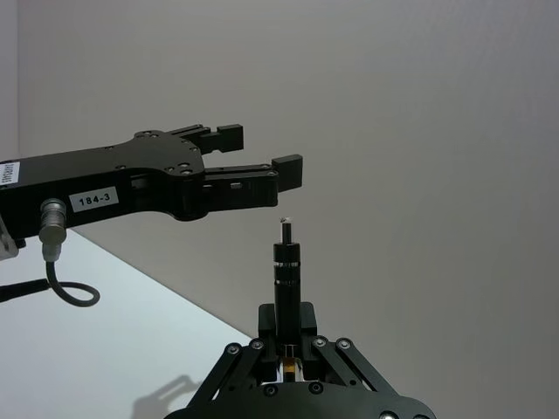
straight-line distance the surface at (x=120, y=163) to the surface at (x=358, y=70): 11.1 inches
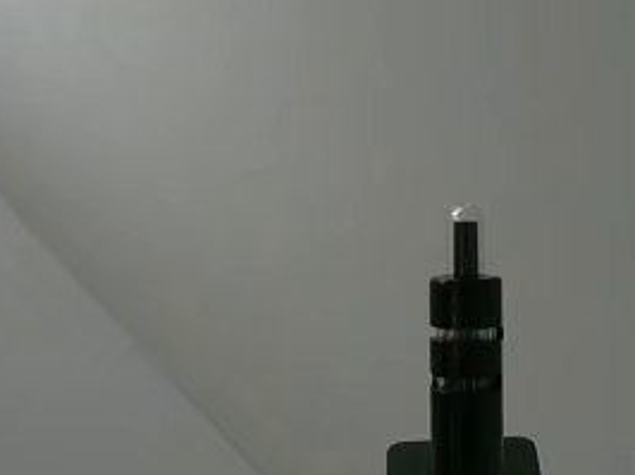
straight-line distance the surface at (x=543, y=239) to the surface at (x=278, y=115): 6.6 inches
